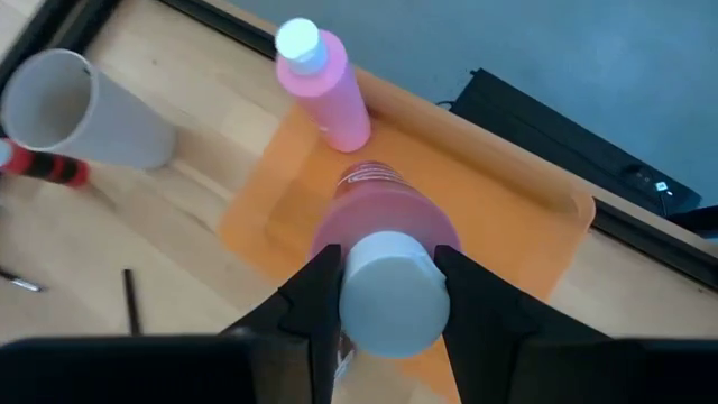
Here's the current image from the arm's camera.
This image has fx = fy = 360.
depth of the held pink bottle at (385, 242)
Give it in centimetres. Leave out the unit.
9.4

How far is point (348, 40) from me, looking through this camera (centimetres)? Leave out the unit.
133.0

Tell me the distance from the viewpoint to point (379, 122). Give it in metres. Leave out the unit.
0.370

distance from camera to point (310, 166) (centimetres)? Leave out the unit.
37.8

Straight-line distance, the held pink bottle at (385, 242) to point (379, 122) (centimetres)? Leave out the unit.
29.0

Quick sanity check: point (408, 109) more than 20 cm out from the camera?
Yes.

